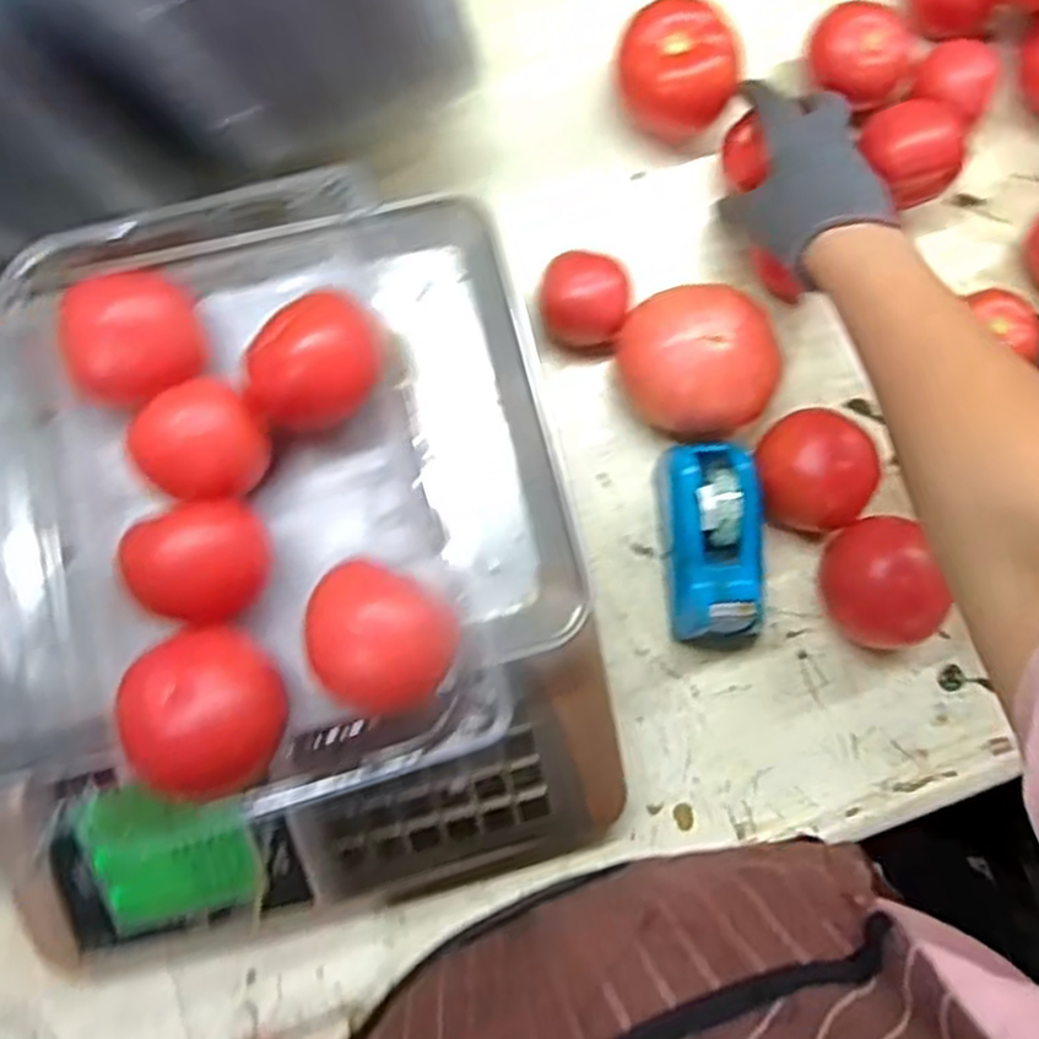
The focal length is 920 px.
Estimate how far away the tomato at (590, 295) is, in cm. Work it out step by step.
Edges: (582, 249), (582, 355)
Real size: about 6.6 cm
Size in the image = 355 - 249 = 106 px
Distance = focal length * real size / size in the image = 920 * 6.6 / 106 = 57.3 cm
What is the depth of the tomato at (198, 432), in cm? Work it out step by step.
Edges: (126, 443), (271, 443)
Real size: about 6.7 cm
Size in the image = 271 - 126 = 145 px
Distance = focal length * real size / size in the image = 920 * 6.7 / 145 = 42.5 cm
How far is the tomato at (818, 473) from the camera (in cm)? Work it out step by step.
Edges: (818, 407), (818, 538)
Real size: about 7.8 cm
Size in the image = 538 - 407 = 131 px
Distance = focal length * real size / size in the image = 920 * 7.8 / 131 = 54.8 cm
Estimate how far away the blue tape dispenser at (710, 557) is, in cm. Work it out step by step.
Edges: (704, 443), (724, 647)
Real size: about 12.0 cm
Size in the image = sqrt((724 - 704)^2 + (647 - 443)^2) = 205 px
Distance = focal length * real size / size in the image = 920 * 12.0 / 205 = 53.9 cm
